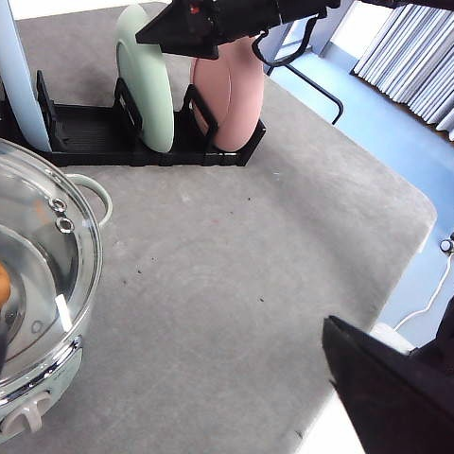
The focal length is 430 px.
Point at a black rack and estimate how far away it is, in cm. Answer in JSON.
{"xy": [87, 134], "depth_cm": 66.4}
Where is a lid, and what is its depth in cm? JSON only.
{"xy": [41, 232], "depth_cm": 43.3}
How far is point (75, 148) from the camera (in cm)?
63.5
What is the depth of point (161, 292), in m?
0.523
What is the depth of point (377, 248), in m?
0.720
